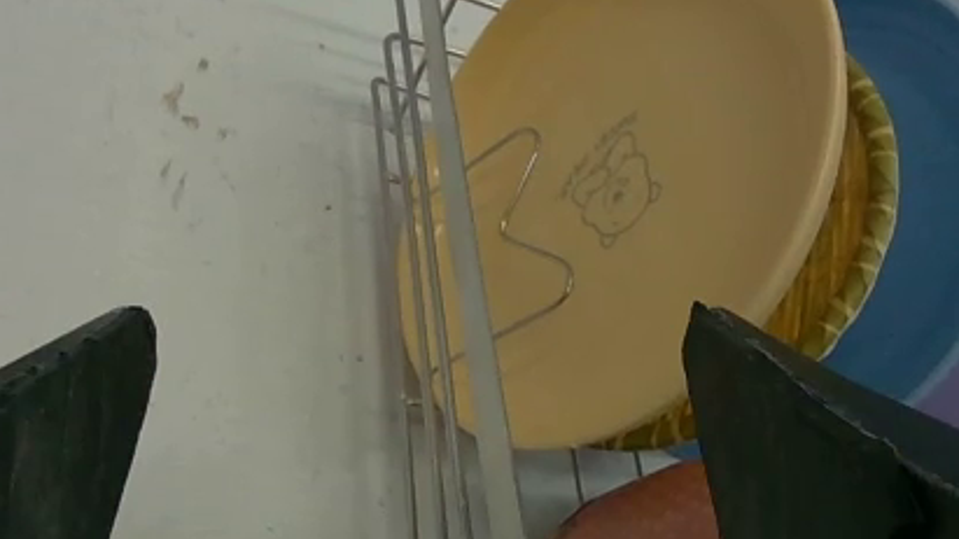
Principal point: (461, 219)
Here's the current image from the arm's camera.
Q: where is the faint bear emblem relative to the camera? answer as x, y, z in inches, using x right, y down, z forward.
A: 2.1, -0.3, 12.4
